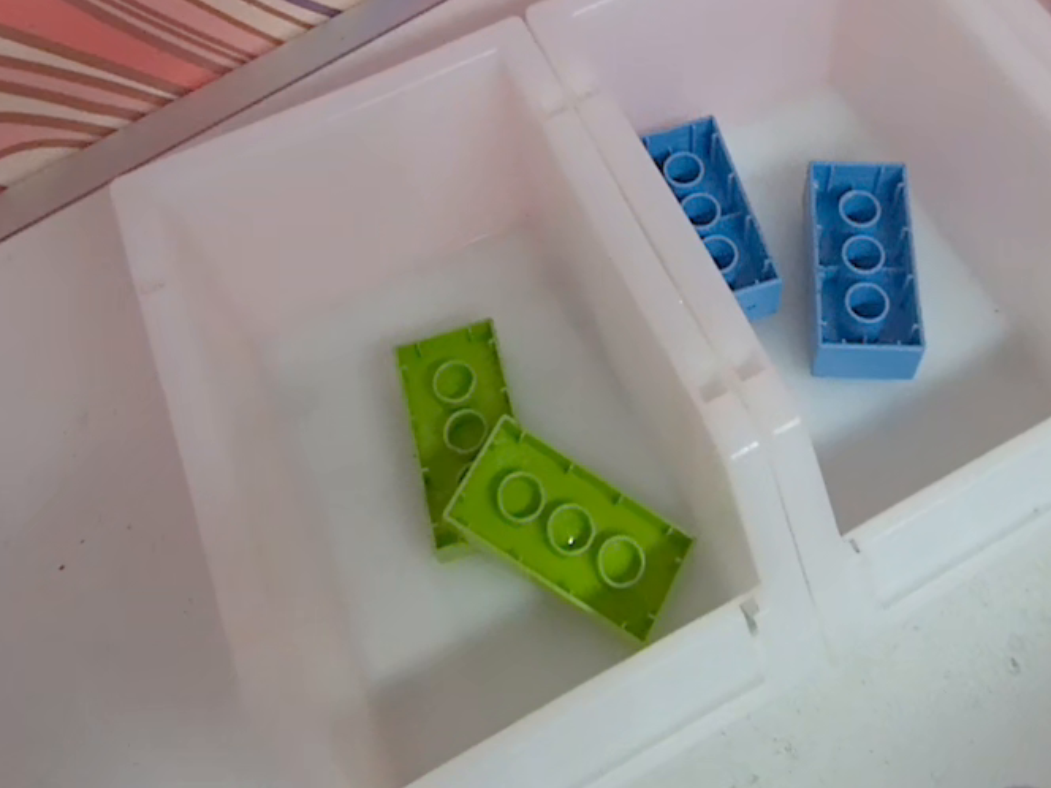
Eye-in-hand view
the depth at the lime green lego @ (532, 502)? roughly 298 mm
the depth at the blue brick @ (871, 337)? roughly 323 mm
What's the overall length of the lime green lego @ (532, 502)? roughly 65 mm
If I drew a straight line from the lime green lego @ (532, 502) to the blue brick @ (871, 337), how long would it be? roughly 111 mm
